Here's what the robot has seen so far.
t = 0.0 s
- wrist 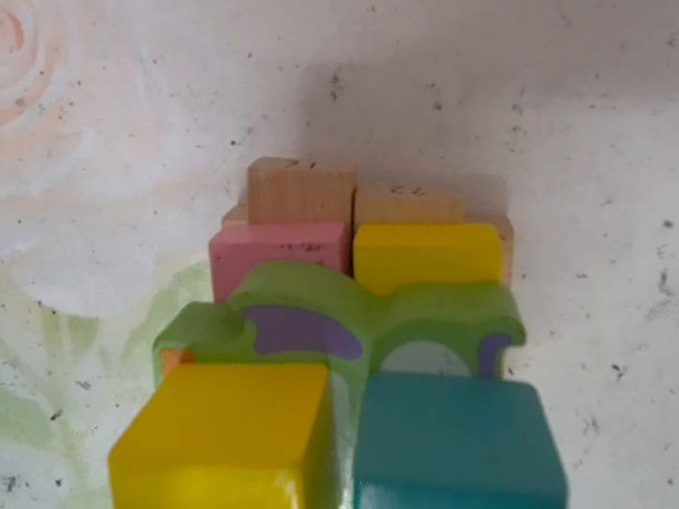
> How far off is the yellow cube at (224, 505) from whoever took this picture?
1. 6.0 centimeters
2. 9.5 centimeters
2.
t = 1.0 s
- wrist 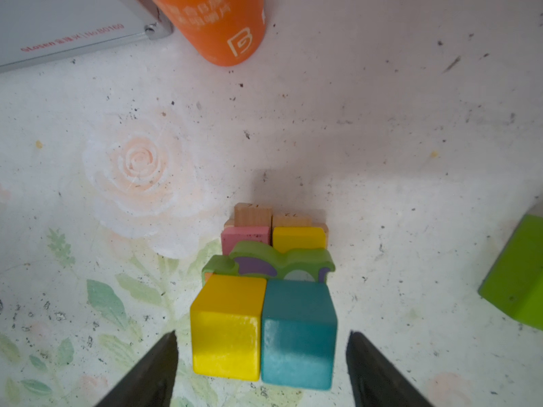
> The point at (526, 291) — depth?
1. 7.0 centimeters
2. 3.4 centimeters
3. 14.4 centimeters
3.
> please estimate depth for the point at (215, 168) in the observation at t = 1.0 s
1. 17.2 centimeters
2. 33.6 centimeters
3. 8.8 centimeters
1.
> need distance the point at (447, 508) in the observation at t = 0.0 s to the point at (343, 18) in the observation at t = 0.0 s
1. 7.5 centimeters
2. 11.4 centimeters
2.
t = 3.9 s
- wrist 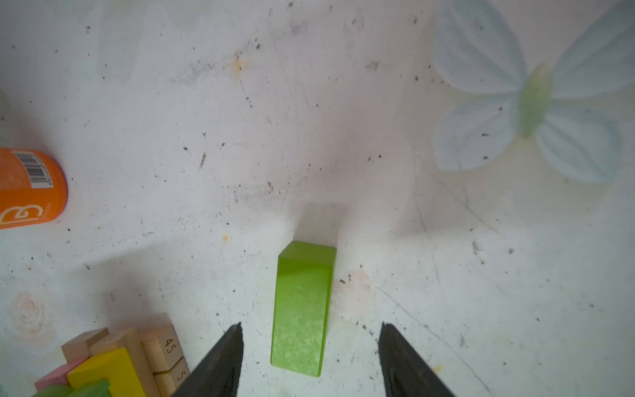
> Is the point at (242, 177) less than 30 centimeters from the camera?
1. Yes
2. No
1.
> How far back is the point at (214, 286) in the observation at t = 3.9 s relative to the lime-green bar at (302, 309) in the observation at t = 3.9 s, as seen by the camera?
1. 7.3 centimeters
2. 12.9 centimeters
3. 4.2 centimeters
3.
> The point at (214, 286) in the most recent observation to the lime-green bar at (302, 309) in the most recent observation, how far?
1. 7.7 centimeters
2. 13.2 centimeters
1.
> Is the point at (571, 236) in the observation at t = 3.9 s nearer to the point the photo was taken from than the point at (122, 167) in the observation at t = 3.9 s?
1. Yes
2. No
1.
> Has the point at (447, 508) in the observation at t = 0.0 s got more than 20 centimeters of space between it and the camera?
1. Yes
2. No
2.
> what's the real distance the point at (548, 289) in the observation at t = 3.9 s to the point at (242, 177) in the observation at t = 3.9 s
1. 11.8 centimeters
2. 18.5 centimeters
2.
